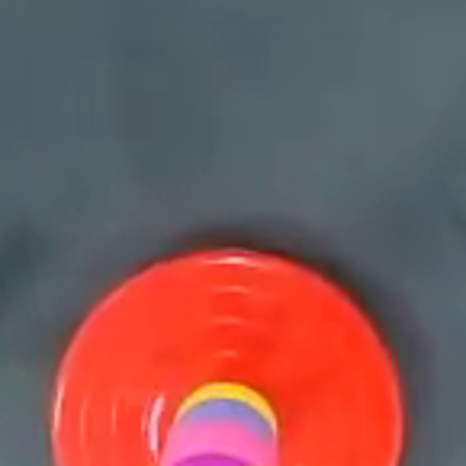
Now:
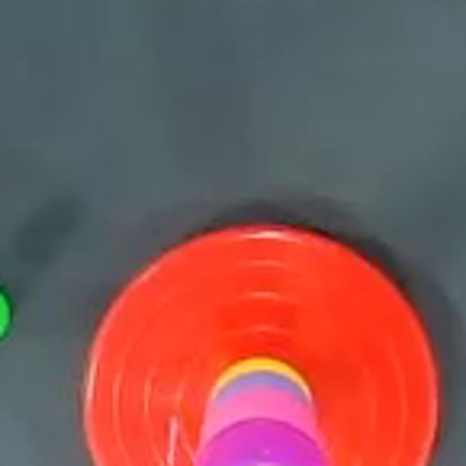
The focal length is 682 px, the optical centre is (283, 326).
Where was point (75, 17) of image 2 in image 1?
[33, 45]
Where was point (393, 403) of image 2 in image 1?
[359, 420]
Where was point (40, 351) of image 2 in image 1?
[7, 381]
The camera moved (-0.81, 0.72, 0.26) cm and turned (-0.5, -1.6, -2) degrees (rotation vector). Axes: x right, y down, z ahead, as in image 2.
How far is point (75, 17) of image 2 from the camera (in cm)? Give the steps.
Match in image 1: (33, 45)
Lens distortion: too large to triangulate
Estimated depth ≈ 32.7 cm
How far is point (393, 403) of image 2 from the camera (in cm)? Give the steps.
Match in image 1: (359, 420)
Lens distortion: small
Corrected for the turn = (359, 420) rotated by (0.5, 1.6, 2) degrees = (375, 417)
Parallax in x = 375 − 393 = -18 px
Pixels from centre = 375 − 283 = 92 px
Depth = (focal length × move right − pixels from centre × move ahead) ÷ parallax = (682 × (-0.81) − 92 × 0.26) ÷ (-18) = (-552.42 − 23.92) ÷ (-18) = -576.34 ÷ (-18) = 32.0 cm
